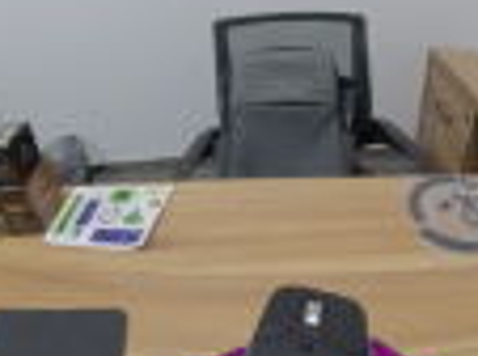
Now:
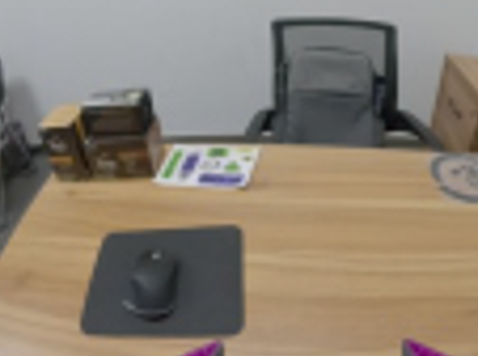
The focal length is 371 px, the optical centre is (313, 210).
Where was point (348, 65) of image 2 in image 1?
[305, 68]
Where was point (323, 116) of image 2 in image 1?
[276, 133]
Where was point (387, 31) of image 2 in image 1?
[353, 23]
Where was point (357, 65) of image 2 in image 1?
[316, 67]
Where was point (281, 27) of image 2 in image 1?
[224, 28]
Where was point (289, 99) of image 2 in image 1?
[233, 115]
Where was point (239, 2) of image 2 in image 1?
[192, 7]
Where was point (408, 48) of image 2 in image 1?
[387, 47]
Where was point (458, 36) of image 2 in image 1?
[444, 29]
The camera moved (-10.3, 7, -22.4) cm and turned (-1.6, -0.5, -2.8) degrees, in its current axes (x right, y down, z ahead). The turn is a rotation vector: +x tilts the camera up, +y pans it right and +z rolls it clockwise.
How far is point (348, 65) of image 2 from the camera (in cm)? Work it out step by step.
Match in image 1: (305, 68)
Lens distortion: too large to triangulate
Depth ≈ 107.9 cm
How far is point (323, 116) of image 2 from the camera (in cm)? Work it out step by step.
Match in image 1: (276, 133)
Lens distortion: small
Corrected for the turn = (276, 133) rotated by (1.6, 0.5, 2.8) degrees = (283, 121)
Parallax in x = 283 - 323 = -40 px
Pixels from centre = 283 - 313 = -30 px
Depth = (focal length · move right - pixels from centre · move ahead) / parallax = (371 · (-10.3) - (-30) · (-22.4)) / (-40) = (-3821.3 - 672) / (-40) = -4493.3 / (-40) = 112.3 cm
